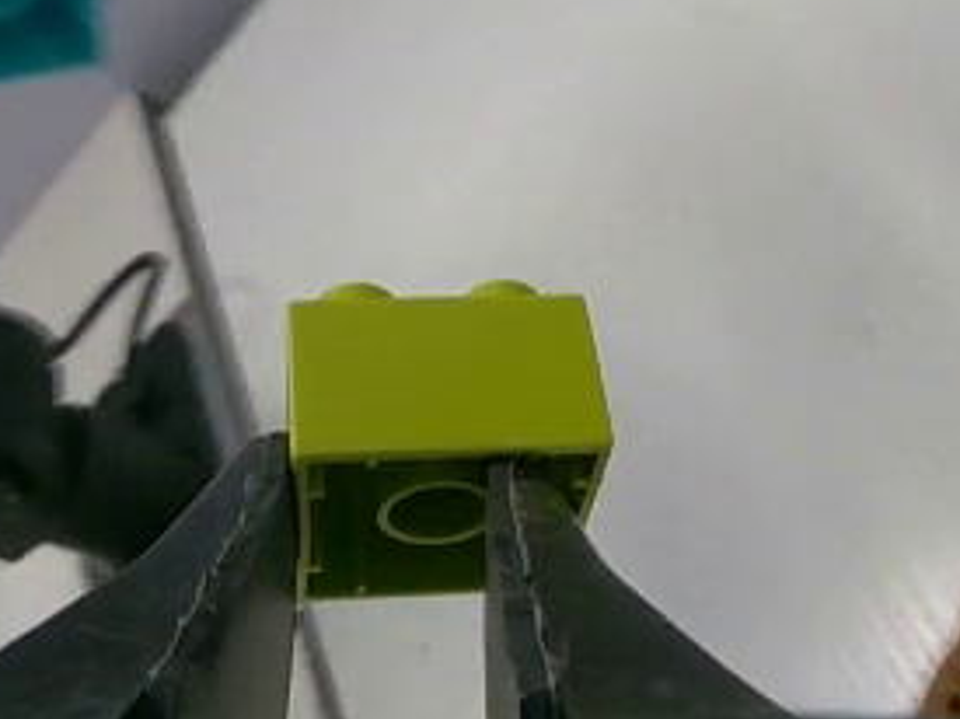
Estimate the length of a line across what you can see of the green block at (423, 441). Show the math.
True size ≈ 3.2 cm
Endpoints: (291, 444), (608, 437)
Apparent size = sqrt((608 - 291)^2 + (444 - 437)^2) = 317 px
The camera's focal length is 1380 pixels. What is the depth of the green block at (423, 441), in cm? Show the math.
Distance = focal length * true size / apparent size = 1380 * 3.2 / 317 = 13.9 cm
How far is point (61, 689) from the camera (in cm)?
8.0
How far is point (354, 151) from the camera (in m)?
0.643
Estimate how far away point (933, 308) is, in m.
0.397
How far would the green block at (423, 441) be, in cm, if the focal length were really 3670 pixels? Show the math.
Distance = focal length * true size / apparent size = 3670 * 3.2 / 317 = 37.0 cm
